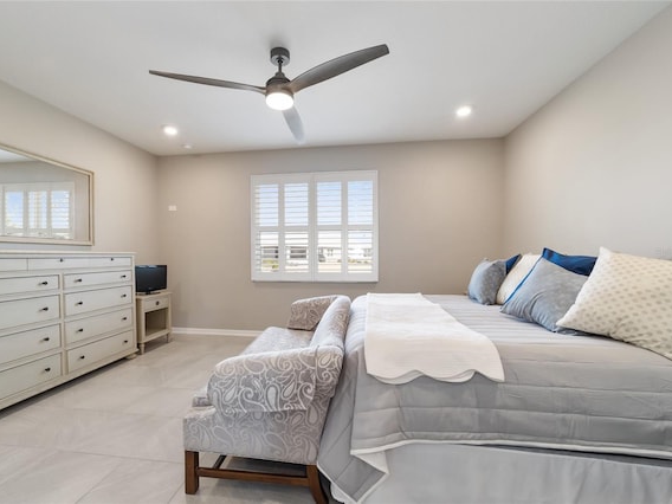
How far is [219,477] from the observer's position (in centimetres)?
134

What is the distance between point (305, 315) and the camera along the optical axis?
2.56 metres

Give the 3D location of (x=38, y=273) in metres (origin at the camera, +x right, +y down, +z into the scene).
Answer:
(-2.38, 0.17, 2.23)

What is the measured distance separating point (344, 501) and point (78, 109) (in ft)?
12.6

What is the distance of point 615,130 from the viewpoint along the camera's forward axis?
219cm

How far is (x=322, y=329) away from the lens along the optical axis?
1.68 m

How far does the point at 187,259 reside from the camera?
163 inches

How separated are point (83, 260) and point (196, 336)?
180cm

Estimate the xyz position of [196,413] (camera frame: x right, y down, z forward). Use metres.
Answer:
(-0.67, 0.77, 1.38)

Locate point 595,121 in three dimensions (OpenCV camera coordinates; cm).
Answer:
(194, -99, 236)

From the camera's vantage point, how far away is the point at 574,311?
151cm

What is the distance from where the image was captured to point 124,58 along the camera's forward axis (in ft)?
6.75

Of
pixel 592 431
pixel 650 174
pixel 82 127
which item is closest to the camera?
pixel 592 431

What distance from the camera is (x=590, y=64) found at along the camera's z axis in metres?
2.33

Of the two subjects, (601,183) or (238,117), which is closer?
(601,183)

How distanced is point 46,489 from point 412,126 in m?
3.97

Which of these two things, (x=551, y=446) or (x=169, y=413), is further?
(x=169, y=413)

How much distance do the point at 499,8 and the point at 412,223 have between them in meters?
2.36

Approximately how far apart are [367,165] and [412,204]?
78 centimetres

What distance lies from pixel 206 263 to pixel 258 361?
323 centimetres

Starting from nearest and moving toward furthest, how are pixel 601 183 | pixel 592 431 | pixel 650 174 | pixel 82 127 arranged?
pixel 592 431 → pixel 650 174 → pixel 601 183 → pixel 82 127

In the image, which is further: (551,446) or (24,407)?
(24,407)

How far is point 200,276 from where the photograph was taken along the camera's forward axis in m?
4.12
